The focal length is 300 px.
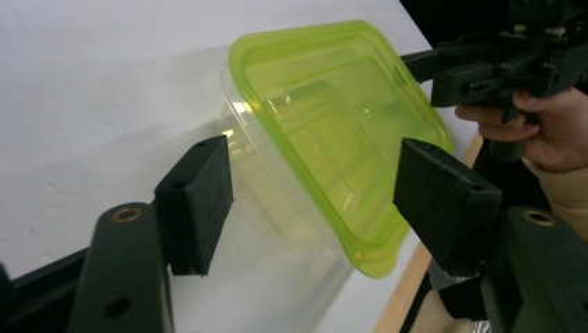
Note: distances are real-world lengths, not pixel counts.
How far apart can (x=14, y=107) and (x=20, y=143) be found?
0.59 inches

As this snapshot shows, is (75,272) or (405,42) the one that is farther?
(405,42)

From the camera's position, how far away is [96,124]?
0.13m

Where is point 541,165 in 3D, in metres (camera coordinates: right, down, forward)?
(0.247, -0.001, 0.298)

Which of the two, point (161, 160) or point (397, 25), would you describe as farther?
point (397, 25)

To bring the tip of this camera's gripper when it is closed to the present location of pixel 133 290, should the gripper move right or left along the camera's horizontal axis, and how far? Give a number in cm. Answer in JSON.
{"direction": "left", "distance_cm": 3.2}

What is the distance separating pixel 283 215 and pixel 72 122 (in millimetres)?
103

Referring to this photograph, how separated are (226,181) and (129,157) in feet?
0.16

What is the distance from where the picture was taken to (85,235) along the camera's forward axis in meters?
0.11

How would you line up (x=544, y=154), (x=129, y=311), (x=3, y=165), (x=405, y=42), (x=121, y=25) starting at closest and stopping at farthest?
(x=129, y=311) < (x=3, y=165) < (x=121, y=25) < (x=544, y=154) < (x=405, y=42)

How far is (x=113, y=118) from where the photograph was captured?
0.429ft

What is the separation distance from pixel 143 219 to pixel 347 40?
170mm

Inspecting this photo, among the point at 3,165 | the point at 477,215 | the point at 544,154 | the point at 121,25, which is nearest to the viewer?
the point at 477,215

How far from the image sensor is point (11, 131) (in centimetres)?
10.7

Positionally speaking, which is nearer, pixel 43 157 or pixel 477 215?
pixel 477 215

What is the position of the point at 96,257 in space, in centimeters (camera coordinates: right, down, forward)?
(-3.8, 1.7, 5.8)

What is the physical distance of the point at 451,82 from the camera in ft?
0.66

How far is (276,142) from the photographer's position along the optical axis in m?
0.11

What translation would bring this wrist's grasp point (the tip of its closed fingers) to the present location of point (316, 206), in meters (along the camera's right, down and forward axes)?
(0.004, 0.019, 0.004)

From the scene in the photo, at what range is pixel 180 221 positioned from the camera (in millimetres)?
74

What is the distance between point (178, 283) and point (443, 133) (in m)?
0.19

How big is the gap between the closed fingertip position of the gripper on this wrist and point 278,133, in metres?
0.01

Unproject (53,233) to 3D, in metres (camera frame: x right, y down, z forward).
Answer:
(-0.082, 0.023, 0.102)

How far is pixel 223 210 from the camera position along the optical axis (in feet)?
0.35

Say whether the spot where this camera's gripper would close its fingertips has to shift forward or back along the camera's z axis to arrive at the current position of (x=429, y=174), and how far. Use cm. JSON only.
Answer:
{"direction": "back", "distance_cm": 2.0}

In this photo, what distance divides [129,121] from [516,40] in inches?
10.50

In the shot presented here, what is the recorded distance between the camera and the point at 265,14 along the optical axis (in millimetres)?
236
